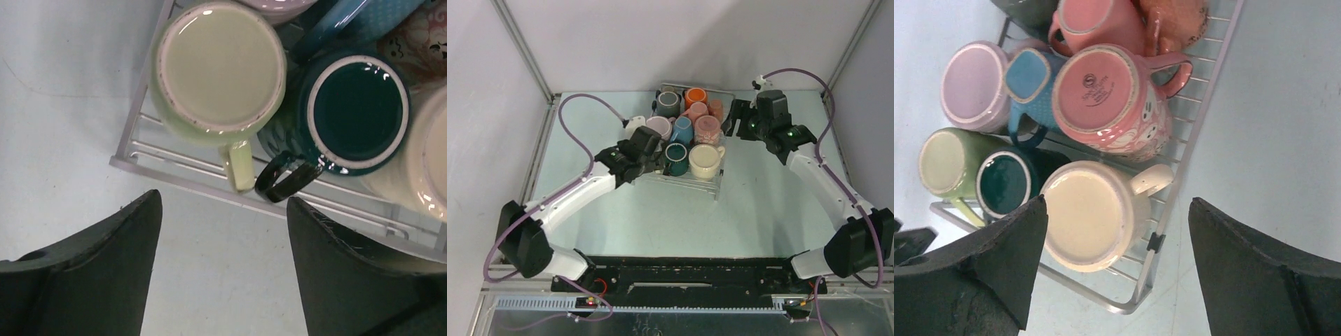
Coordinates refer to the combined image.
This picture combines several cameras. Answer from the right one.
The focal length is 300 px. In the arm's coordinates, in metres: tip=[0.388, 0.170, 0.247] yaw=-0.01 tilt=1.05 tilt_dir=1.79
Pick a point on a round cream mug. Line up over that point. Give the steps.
Round cream mug: at (1090, 217)
Spot straight below the gripper: (1189, 202)
Error right in the image ≈ -0.069 m
Error up in the image ≈ -0.013 m
Image right, in the arm's axes = (cos(yaw), sin(yaw)) = (cos(-0.01), sin(-0.01)) = (1.000, -0.010)
Image up, in the arm's axes = (-sin(yaw), cos(yaw)) = (0.010, 1.000)
Move = error right × image right + error up × image up = -0.069 × (1.000, -0.010) + (-0.013) × (0.010, 1.000) = (-0.069, -0.012) m
Target = tip + move = (0.388, 0.170) + (-0.069, -0.012) = (0.319, 0.158) m
Length of the move = √((-0.069)² + (-0.012)²) = 0.070 m
Lined up already (within 0.02 m)? 0.070 ≥ 0.02, so no
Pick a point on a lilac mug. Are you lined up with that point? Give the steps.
Lilac mug: at (971, 84)
Spot straight below the gripper: (1189, 202)
Error right in the image ≈ -0.216 m
Error up in the image ≈ 0.132 m
Image right, in the arm's axes = (cos(yaw), sin(yaw)) = (cos(-0.01), sin(-0.01)) = (1.000, -0.010)
Image up, in the arm's axes = (-sin(yaw), cos(yaw)) = (0.010, 1.000)
Move = error right × image right + error up × image up = -0.216 × (1.000, -0.010) + 0.132 × (0.010, 1.000) = (-0.215, 0.134) m
Target = tip + move = (0.388, 0.170) + (-0.215, 0.134) = (0.173, 0.304) m
Length of the move = √((-0.215)² + 0.134²) = 0.253 m
Lined up (within 0.02 m)? 0.253 ≥ 0.02, so no
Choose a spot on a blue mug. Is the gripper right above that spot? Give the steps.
Blue mug: at (1031, 80)
Spot straight below the gripper: (1189, 202)
Error right in the image ≈ -0.121 m
Error up in the image ≈ 0.115 m
Image right, in the arm's axes = (cos(yaw), sin(yaw)) = (cos(-0.01), sin(-0.01)) = (1.000, -0.010)
Image up, in the arm's axes = (-sin(yaw), cos(yaw)) = (0.010, 1.000)
Move = error right × image right + error up × image up = -0.121 × (1.000, -0.010) + 0.115 × (0.010, 1.000) = (-0.120, 0.116) m
Target = tip + move = (0.388, 0.170) + (-0.120, 0.116) = (0.268, 0.286) m
Length of the move = √((-0.120)² + 0.116²) = 0.167 m
Lined up (within 0.02 m)? 0.167 ≥ 0.02, so no
